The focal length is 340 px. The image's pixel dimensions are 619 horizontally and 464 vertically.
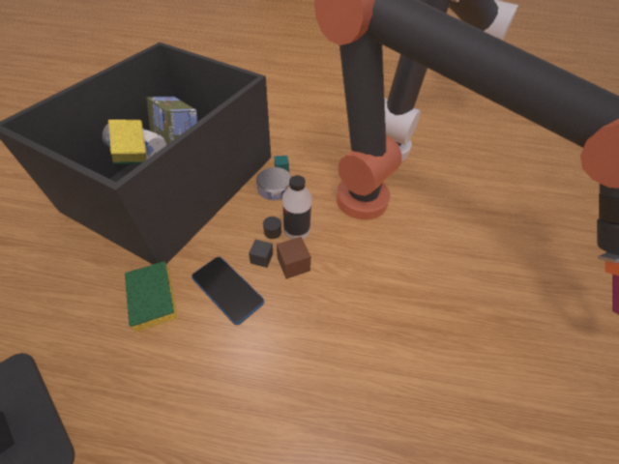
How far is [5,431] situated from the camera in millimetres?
473

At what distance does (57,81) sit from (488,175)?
4.386ft

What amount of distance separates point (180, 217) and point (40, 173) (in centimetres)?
26.0

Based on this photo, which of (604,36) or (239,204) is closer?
(239,204)

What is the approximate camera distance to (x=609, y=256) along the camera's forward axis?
484 millimetres

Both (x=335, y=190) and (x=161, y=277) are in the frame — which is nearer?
(x=161, y=277)

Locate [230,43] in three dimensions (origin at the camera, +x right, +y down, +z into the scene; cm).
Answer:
(-30.5, -73.0, 130.7)

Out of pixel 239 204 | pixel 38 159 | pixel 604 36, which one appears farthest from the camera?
pixel 604 36

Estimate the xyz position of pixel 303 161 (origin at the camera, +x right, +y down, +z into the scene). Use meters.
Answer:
(-0.016, -0.184, 0.887)

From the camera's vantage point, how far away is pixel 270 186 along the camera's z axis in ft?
2.55

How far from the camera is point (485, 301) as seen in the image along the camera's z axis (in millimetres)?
652

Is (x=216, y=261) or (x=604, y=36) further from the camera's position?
(x=604, y=36)

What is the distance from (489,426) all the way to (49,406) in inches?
26.17

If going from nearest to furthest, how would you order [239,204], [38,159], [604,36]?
[38,159], [239,204], [604,36]

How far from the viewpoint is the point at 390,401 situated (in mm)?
535

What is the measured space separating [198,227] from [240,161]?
0.17 meters

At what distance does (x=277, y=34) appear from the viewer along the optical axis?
1371 millimetres

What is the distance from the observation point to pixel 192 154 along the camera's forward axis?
0.61 m

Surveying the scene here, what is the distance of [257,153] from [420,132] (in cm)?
48.8

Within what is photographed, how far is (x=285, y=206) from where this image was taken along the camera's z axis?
2.155 feet

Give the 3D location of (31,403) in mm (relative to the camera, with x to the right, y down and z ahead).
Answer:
(-416, 257, 506)

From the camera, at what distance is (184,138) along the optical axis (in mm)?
579

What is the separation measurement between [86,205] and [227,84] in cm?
39.5
